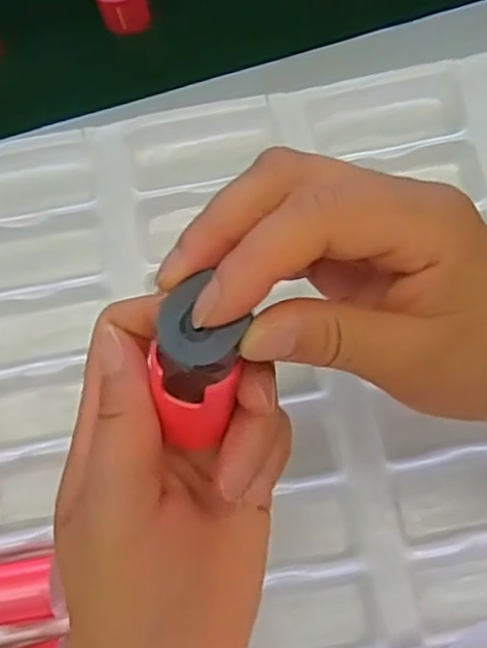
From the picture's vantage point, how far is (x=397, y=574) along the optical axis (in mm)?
355

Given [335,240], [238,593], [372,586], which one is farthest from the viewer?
[372,586]

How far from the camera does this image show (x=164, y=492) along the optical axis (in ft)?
0.701

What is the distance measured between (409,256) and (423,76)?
0.808 feet

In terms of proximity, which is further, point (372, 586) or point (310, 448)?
point (310, 448)

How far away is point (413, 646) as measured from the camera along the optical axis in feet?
1.145

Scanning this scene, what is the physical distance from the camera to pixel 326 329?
7.85 inches

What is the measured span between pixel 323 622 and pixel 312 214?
0.267 metres

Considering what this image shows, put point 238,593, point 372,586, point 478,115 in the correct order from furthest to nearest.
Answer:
1. point 478,115
2. point 372,586
3. point 238,593

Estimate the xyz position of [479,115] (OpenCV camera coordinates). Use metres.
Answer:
(0.139, -0.123, 0.391)

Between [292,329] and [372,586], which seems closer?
[292,329]

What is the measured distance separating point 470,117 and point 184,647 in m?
0.322

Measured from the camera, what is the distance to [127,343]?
0.219 metres

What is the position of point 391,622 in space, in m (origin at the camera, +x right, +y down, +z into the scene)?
(0.075, 0.151, 0.350)

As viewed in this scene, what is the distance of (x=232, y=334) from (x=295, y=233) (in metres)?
0.034

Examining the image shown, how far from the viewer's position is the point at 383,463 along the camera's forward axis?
361mm

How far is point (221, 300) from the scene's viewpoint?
18.3 cm

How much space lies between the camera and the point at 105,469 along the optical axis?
0.210 meters

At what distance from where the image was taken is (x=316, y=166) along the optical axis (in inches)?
7.83

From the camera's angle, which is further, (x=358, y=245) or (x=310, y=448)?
(x=310, y=448)

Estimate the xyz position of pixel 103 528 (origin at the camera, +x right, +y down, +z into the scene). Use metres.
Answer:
(-0.041, 0.060, 0.203)

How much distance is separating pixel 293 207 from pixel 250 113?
0.769 feet

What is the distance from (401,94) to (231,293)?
27.3cm
